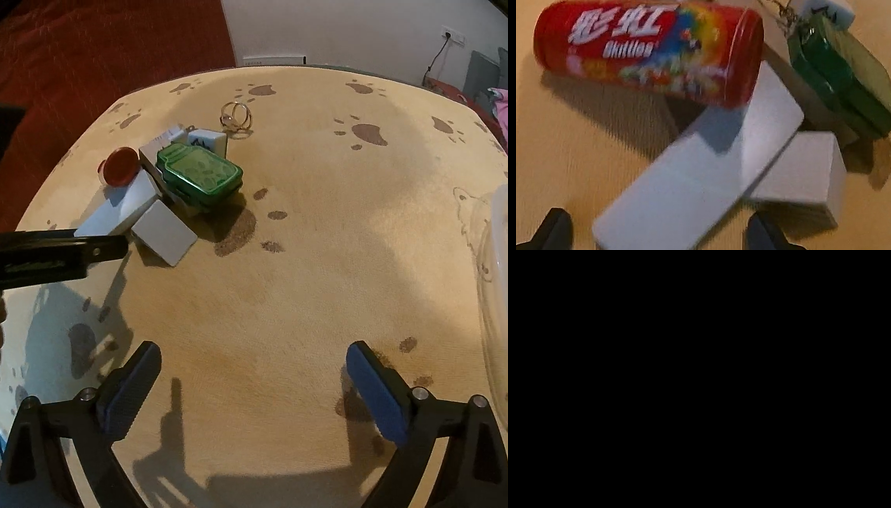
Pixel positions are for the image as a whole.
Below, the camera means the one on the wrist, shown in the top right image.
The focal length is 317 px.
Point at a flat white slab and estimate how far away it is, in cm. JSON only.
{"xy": [699, 188], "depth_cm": 11.8}
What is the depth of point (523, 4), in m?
0.162
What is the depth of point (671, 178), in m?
0.118
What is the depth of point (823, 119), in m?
0.137
